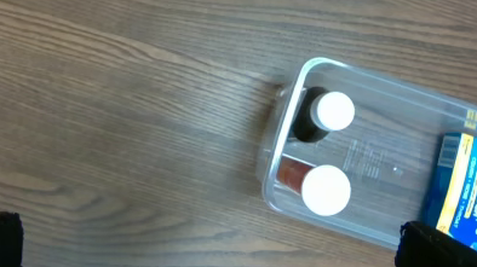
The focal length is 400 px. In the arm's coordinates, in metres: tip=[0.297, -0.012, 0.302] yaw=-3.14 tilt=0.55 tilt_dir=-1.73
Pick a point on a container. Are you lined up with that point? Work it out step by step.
Container: pixel (383, 149)
Spot straight below the gripper: (178, 154)
Offset right in the image ≈ 0.220 m
Offset up in the image ≈ 0.006 m
Image right, in the arm's axes = (cos(yaw), sin(yaw)) = (cos(-3.14), sin(-3.14)) = (-1.000, -0.002)
Image up, in the arm's axes = (-sin(yaw), cos(yaw)) = (0.002, -1.000)
Move = offset right × image right + offset up × image up = 0.220 × (-1.000, -0.002) + 0.006 × (0.002, -1.000) = (-0.220, -0.006) m
Target = tip + move = (0.297, -0.012) + (-0.220, -0.006) = (0.077, -0.018) m
Distance to move = √((-0.220)² + (-0.006)²) = 0.220 m
Lined up (within 0.02 m)? 0.220 ≥ 0.02, so no
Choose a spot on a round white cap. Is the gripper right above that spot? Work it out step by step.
Round white cap: pixel (326, 187)
Spot straight below the gripper: (178, 154)
Offset right in the image ≈ 0.100 m
Offset up in the image ≈ -0.014 m
Image right, in the arm's axes = (cos(yaw), sin(yaw)) = (cos(-3.14), sin(-3.14)) = (-1.000, -0.002)
Image up, in the arm's axes = (-sin(yaw), cos(yaw)) = (0.002, -1.000)
Move = offset right × image right + offset up × image up = 0.100 × (-1.000, -0.002) + (-0.014) × (0.002, -1.000) = (-0.100, 0.014) m
Target = tip + move = (0.297, -0.012) + (-0.100, 0.014) = (0.197, 0.002) m
Distance to move = √((-0.100)² + 0.014²) = 0.101 m
Lined up (within 0.02 m)? 0.101 ≥ 0.02, so no
